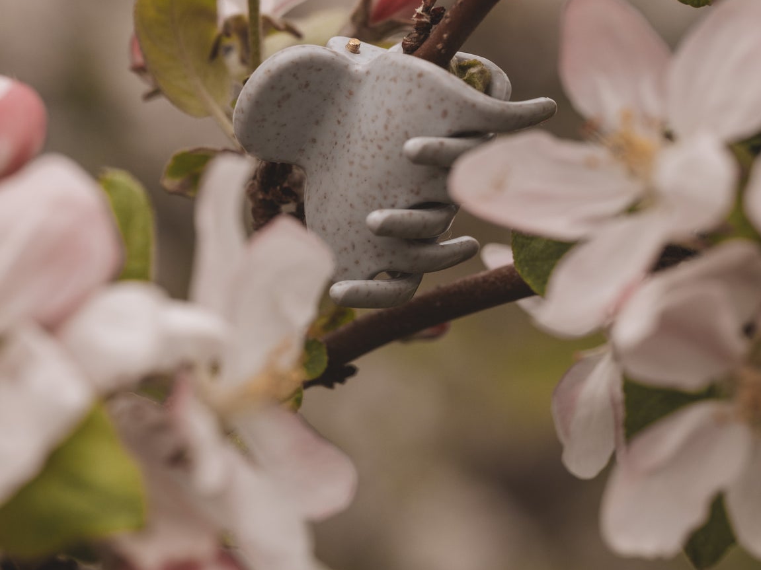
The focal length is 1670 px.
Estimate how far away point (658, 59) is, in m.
0.20
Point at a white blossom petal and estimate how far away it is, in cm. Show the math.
Location: (543, 184)
Endpoints: (448, 179), (641, 192)
Apparent size = √((641 - 448)² + (192 - 179)²) = 193 px
True size ≈ 2.2 cm
Depth = focal length × true size / apparent size = 1670 × 2.2 / 193 = 19.0 cm
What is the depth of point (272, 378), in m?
0.19
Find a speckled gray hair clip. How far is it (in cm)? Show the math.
Location: (375, 155)
Endpoints: (300, 46), (452, 263)
Apparent size = √((452 - 300)² + (263 - 46)²) = 265 px
True size ≈ 3.7 cm
Depth = focal length × true size / apparent size = 1670 × 3.7 / 265 = 23.3 cm
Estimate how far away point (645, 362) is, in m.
0.18
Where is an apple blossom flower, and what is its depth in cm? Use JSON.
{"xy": [256, 388], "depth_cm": 19.1}
